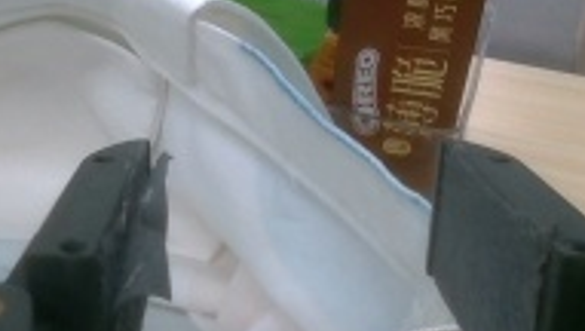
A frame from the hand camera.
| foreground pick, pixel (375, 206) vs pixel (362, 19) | pixel (375, 206) |
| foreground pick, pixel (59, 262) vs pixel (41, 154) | pixel (59, 262) |
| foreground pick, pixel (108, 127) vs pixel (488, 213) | pixel (488, 213) |
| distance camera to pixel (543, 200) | 8 centimeters |
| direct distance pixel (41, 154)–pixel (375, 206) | 20 centimeters |
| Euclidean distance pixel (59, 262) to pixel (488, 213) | 5 centimeters |
